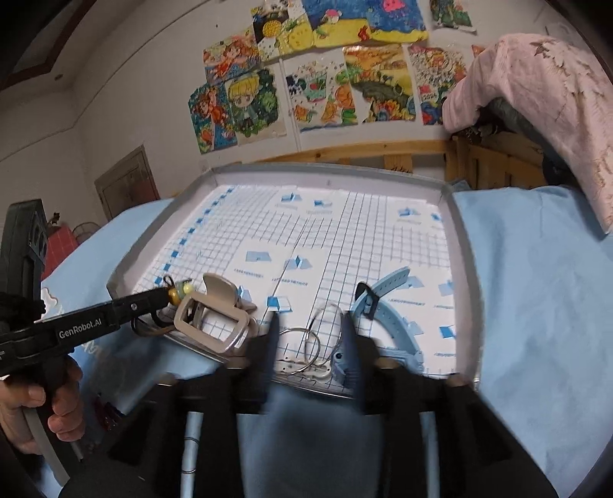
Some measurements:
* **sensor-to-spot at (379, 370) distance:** 7.7 centimeters
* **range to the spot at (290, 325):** 18.0 centimeters
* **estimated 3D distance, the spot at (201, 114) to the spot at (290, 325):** 124.3 centimeters
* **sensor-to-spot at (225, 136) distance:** 101.2 centimeters
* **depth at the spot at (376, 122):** 83.7 centimeters
